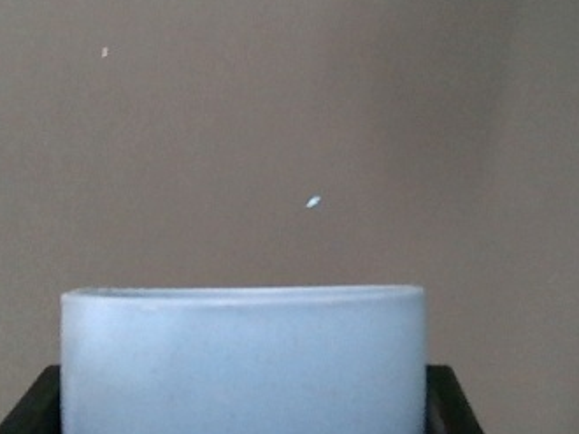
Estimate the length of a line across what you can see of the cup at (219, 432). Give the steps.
Real size ≈ 6.8 cm
Opposite edges: (64, 432), (421, 432)
Size in the image = 421 - 64 = 357 px
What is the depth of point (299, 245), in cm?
42.0
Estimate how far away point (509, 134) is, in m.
0.432
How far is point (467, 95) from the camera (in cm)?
42.8
